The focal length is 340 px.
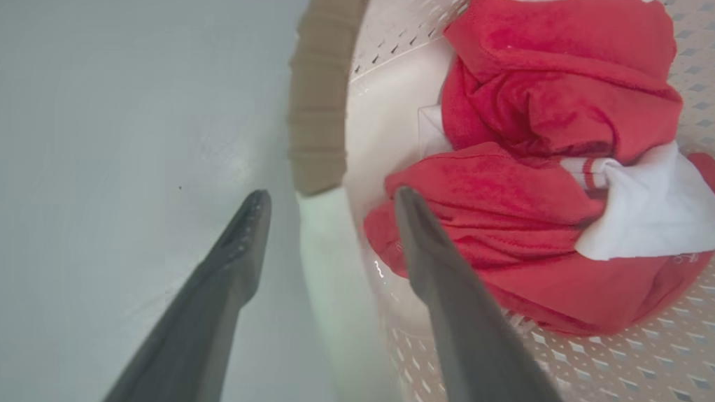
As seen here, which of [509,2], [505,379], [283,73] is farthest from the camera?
[283,73]

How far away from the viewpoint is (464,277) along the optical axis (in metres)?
0.076

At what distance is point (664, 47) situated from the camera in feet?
0.682

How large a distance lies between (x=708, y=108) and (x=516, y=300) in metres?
0.203

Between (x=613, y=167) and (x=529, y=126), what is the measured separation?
0.151 ft

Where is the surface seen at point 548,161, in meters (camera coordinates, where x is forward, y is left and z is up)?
(0.188, -0.103, 0.021)

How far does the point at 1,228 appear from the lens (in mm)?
220

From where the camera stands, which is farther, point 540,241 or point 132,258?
point 132,258

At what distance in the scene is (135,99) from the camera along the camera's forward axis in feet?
0.724

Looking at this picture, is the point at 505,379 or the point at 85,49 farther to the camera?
the point at 85,49

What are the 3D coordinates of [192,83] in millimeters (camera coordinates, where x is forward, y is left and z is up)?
(225, 113, 80)

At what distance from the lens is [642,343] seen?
0.667ft

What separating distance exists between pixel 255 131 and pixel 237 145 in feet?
0.052

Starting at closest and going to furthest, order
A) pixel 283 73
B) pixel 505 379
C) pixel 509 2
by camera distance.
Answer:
pixel 505 379 < pixel 509 2 < pixel 283 73

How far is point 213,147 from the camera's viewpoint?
234mm

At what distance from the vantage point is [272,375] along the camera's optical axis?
26.5 centimetres

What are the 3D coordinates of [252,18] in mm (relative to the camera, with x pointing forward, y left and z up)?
(224, 72, 126)

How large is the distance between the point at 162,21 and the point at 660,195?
1.070 ft

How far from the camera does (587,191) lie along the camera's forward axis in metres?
0.184

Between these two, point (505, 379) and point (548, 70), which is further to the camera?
point (548, 70)

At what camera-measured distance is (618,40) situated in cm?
20.1

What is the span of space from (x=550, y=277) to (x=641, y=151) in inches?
3.47

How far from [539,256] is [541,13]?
0.454 feet
